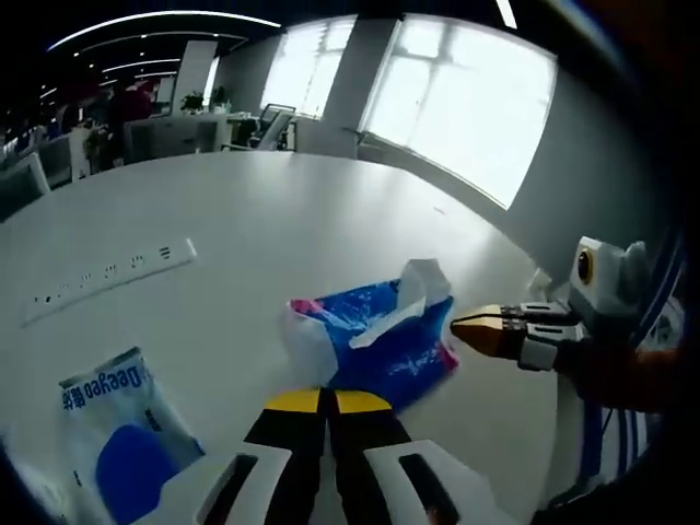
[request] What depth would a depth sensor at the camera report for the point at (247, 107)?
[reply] It's about 323.5 cm away.
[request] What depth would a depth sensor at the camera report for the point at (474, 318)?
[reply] It's about 16.5 cm away.
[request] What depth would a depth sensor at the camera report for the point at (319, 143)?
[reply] It's about 124.8 cm away.
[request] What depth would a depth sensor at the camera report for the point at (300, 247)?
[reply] It's about 34.1 cm away.
